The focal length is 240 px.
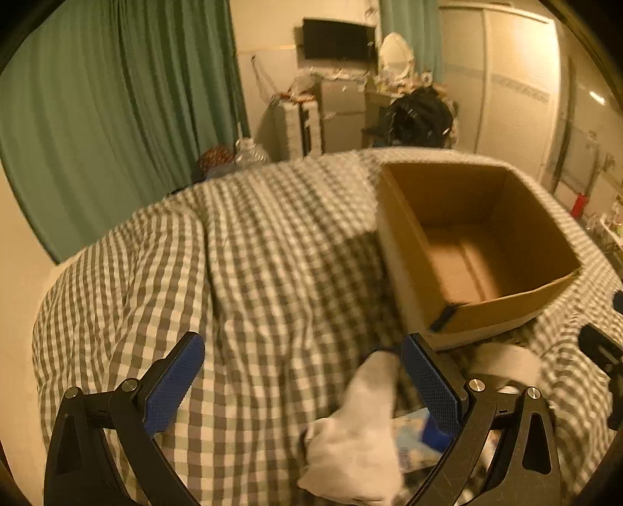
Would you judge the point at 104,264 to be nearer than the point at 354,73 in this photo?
Yes

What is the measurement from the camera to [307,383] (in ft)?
0.666

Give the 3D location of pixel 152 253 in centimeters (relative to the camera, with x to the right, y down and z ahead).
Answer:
(-18.9, -1.7, 26.1)

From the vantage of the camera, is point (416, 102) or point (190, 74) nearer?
point (416, 102)

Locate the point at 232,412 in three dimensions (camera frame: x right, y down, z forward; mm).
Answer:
(-55, 114, 157)

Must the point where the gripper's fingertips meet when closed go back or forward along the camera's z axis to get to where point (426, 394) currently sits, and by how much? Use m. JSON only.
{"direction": "back", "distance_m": 0.055}

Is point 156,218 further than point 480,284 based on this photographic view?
Yes

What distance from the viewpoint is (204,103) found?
162.8 cm

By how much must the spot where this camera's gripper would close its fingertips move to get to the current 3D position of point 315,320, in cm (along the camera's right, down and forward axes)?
(1.4, 2.1, 11.3)

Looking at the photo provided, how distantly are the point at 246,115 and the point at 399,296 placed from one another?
213.7cm

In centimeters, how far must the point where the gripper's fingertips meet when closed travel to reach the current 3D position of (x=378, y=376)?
9.0

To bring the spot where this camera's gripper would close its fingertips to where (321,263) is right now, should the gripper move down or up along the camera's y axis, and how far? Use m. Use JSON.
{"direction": "up", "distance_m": 0.039}

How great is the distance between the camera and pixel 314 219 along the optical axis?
348 mm

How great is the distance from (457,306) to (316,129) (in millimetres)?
1866

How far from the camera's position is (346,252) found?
29.6 cm

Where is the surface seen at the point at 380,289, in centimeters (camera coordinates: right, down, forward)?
(9.2, 2.7, 27.1)

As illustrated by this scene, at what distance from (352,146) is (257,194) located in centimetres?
183.2

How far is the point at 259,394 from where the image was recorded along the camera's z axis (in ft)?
0.608

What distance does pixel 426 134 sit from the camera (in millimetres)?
1108

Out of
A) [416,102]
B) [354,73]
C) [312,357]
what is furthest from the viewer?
[354,73]

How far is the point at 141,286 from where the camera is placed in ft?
0.714

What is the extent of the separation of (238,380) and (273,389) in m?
0.038

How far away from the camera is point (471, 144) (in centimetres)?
196.6

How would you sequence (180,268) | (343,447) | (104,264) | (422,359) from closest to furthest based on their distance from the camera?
(422,359), (343,447), (180,268), (104,264)

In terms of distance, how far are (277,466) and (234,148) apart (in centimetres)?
230.8

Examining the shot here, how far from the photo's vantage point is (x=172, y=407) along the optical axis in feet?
0.229

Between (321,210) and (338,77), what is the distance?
1863 mm
